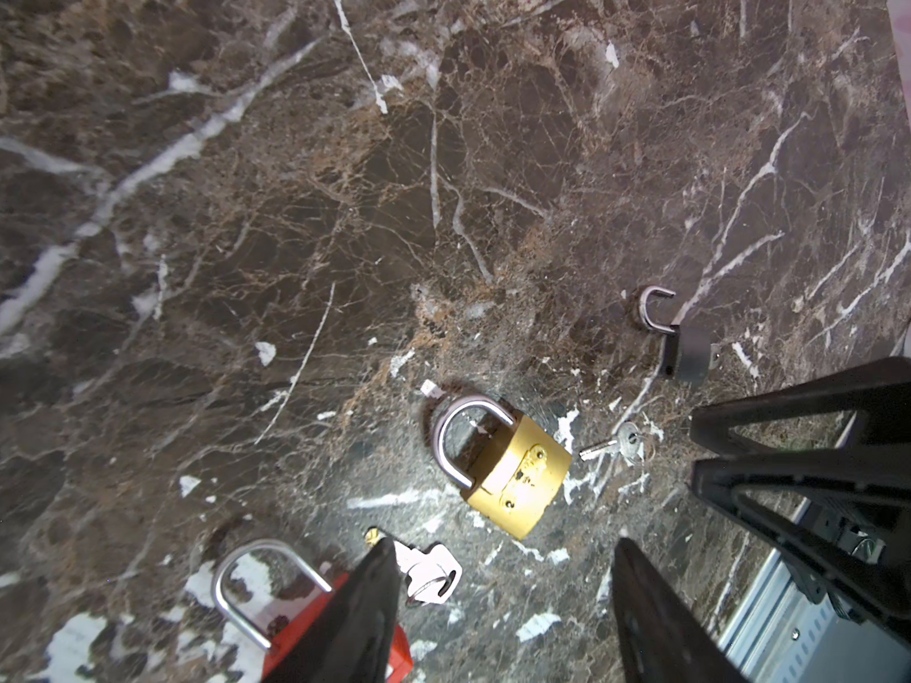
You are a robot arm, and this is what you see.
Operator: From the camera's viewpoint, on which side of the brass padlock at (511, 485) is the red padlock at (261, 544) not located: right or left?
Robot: right
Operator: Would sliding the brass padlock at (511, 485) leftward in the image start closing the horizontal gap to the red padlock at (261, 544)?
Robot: yes
